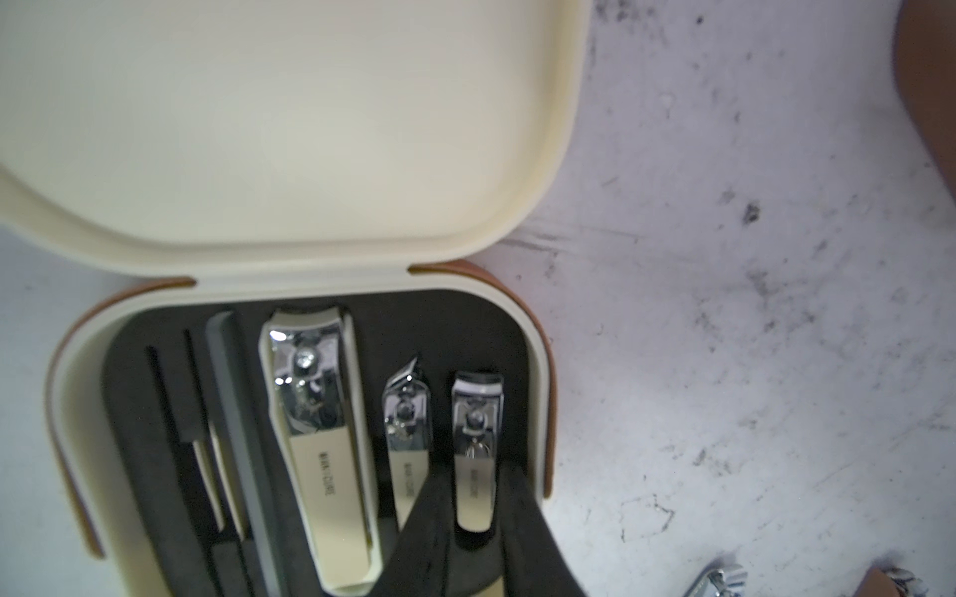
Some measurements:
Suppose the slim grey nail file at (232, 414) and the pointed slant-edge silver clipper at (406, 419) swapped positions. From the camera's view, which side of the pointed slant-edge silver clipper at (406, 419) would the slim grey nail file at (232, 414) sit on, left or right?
right
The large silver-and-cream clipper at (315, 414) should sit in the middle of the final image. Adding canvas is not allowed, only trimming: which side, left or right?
right
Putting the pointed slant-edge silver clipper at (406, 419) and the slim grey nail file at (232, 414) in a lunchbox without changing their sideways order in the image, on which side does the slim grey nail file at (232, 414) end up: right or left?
left
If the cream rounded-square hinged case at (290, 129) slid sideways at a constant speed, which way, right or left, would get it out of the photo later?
right
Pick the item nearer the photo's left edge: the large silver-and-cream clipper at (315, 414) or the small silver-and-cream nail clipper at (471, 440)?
the large silver-and-cream clipper
